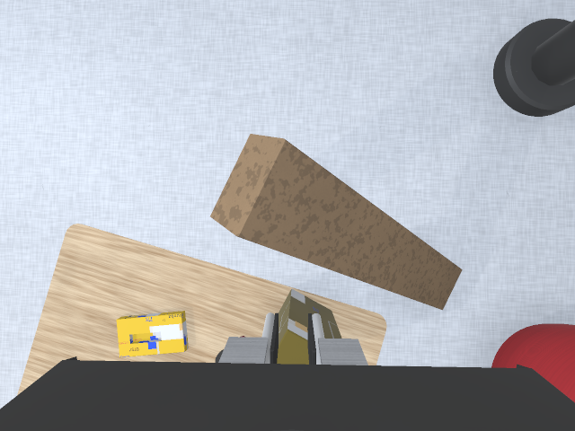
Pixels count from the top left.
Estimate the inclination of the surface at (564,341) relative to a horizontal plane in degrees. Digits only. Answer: 84
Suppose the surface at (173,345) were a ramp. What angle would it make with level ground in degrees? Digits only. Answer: 0
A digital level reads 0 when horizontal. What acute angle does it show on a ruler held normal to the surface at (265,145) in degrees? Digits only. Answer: 43
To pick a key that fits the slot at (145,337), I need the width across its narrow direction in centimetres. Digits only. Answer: 1.0
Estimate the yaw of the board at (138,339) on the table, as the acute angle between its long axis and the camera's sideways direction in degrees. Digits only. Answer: 6
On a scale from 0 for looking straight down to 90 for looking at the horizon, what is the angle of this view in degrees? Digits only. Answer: 2
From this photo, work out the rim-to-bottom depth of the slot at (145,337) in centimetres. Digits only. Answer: 0.5
